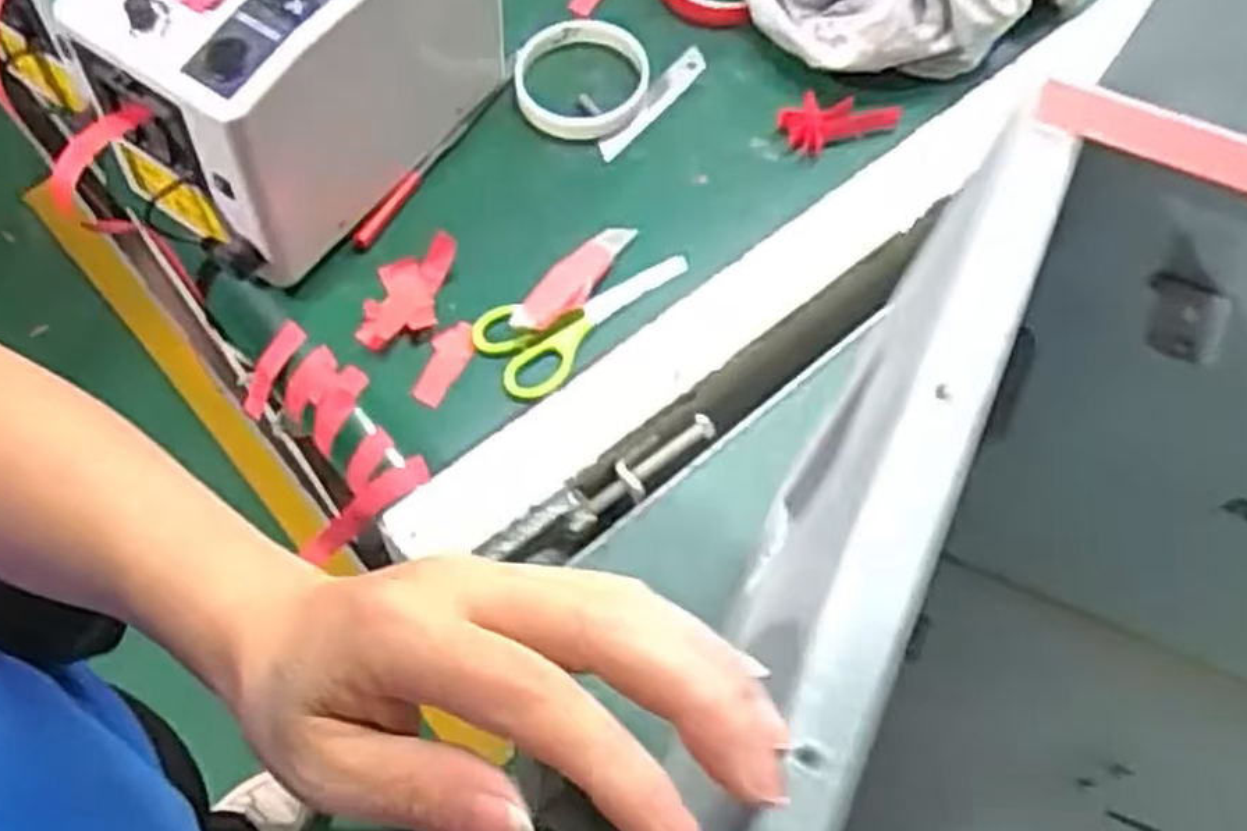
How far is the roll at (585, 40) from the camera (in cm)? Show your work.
Edges: (512, 80), (650, 80)
True size ≈ 8.8 cm
Apparent size = 650 − 512 = 138 px
Focal length ≈ 1090 px
Depth = focal length × true size ÷ apparent size = 1090 × 8.8 ÷ 138 = 69.5 cm
